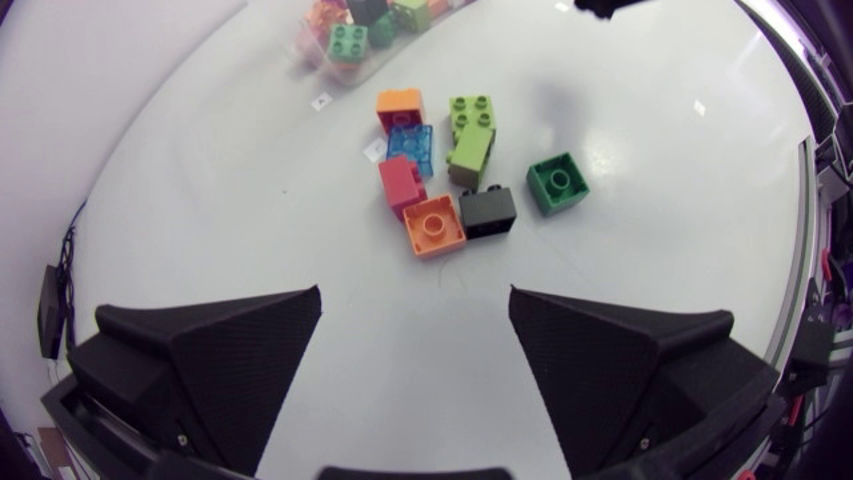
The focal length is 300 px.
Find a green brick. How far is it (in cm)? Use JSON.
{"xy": [348, 35], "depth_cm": 20.3}
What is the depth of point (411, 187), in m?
0.182
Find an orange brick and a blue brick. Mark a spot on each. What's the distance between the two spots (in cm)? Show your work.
Orange brick: pixel (397, 102), depth ~ 20.5 cm
Blue brick: pixel (409, 139), depth ~ 20.8 cm
Offset across the image ~ 2.9 cm
Depth offset = 20.8 - 20.5 = 0.3 cm
Total distance = sqrt(offset across the image**2 + depth offset**2) = sqrt(2.9**2 + 0.3**2) = 2.9 cm
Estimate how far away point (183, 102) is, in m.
0.324
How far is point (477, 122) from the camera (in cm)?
20.3
